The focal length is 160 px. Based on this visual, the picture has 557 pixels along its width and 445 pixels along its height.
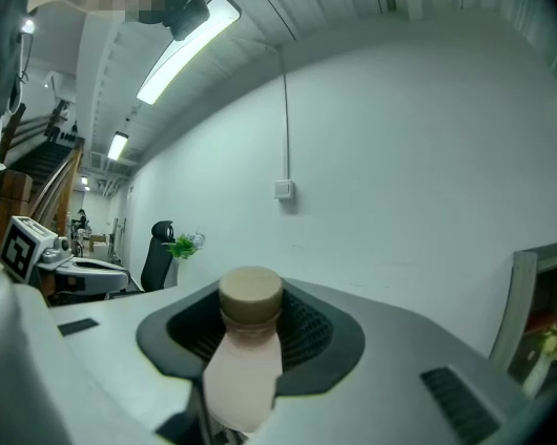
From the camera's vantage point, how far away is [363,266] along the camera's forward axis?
593 mm

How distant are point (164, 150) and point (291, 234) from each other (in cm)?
227.2

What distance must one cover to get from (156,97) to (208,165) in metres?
0.887

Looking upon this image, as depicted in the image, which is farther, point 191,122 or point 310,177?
point 191,122

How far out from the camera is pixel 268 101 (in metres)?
0.890

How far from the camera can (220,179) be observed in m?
1.054

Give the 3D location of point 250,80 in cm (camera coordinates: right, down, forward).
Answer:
(-20.2, -118.8, 100.7)

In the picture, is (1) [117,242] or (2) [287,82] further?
(1) [117,242]

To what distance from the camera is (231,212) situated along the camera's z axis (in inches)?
37.96

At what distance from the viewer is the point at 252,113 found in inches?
37.55

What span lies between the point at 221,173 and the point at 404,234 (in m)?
1.103

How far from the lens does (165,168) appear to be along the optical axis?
1.673 metres

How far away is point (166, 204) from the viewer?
4.964ft

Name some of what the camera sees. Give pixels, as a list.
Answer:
- bottle [243,363]

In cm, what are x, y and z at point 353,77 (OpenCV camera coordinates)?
(43.2, -75.4, 61.4)

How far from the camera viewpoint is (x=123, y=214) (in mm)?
3018

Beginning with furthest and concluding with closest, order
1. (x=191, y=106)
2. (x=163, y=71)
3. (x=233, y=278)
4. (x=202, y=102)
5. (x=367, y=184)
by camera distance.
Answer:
(x=191, y=106), (x=202, y=102), (x=163, y=71), (x=367, y=184), (x=233, y=278)

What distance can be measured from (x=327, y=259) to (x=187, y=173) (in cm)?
140.4
